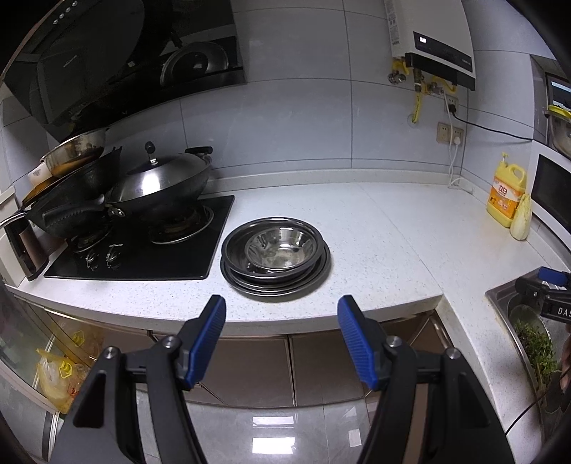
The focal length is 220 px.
Seen from the camera, the surface at (241, 177) lies at a depth of 30.5 inches.
The distance from the camera to the surface at (349, 180) is 31.1 inches.
The surface at (176, 148) has a depth from the camera of 27.8 inches.
In camera coordinates, the surface at (298, 251) has a depth of 17.0 inches.
